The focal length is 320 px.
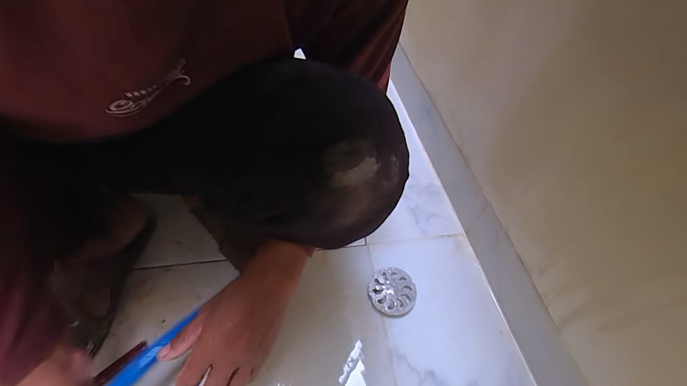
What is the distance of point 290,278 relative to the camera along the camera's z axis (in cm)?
36.1

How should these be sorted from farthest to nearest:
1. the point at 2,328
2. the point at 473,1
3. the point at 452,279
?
1. the point at 473,1
2. the point at 452,279
3. the point at 2,328

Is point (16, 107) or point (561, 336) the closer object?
point (16, 107)

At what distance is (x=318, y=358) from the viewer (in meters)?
0.45

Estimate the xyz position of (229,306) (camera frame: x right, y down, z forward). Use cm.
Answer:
(-12.2, 12.2, 34.5)

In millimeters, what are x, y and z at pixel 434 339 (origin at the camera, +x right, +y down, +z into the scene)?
(129, 210, 461)

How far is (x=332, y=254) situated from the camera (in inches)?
21.22

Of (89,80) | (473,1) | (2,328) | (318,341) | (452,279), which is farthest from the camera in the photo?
(473,1)

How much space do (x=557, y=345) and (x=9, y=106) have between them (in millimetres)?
563

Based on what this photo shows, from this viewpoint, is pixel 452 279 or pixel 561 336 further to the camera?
pixel 452 279

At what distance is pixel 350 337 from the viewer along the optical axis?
0.47 meters

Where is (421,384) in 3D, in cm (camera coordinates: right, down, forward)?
(10.4, 25.6, 43.1)

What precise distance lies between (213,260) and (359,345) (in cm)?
26.1

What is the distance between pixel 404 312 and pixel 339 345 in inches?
4.15

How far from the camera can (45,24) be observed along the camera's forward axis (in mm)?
177

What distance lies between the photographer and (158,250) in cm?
51.7

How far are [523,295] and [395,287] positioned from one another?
174mm

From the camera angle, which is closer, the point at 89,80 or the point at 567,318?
the point at 89,80

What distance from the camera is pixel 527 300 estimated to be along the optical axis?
1.417 feet

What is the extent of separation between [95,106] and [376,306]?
413 millimetres

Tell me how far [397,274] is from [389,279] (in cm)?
1.8

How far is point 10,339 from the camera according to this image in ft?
0.90

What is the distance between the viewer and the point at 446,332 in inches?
18.46
